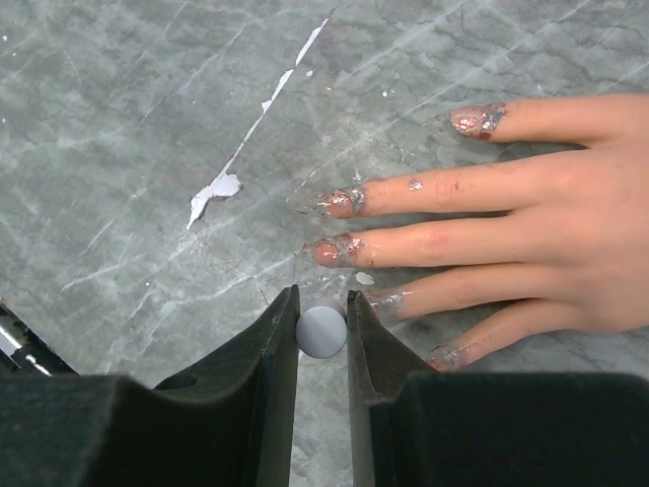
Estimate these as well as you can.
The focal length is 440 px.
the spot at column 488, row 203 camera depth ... 6.3 inches
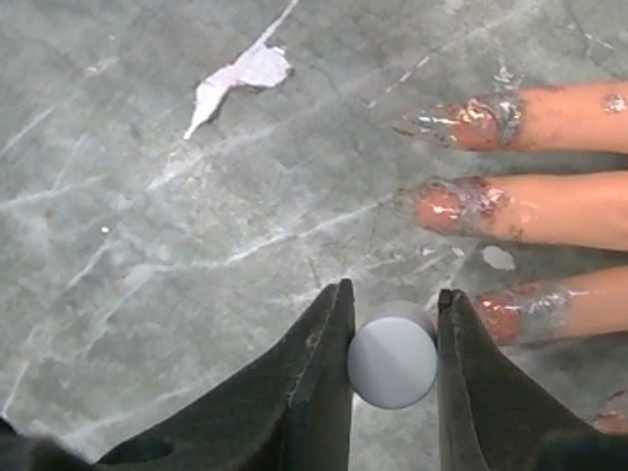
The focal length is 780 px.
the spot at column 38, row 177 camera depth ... 9.2 inches
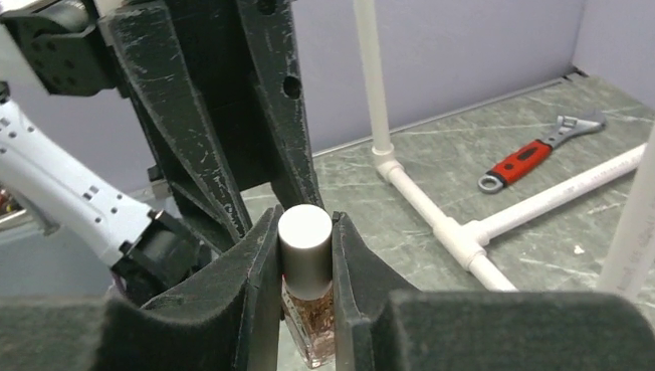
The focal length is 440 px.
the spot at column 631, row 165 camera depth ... 22.9 inches
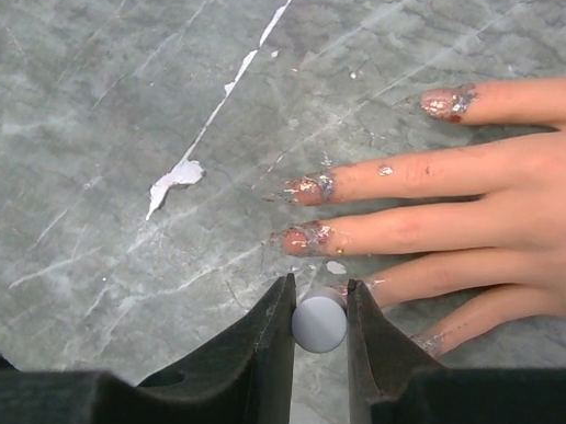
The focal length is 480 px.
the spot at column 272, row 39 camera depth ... 8.4 inches
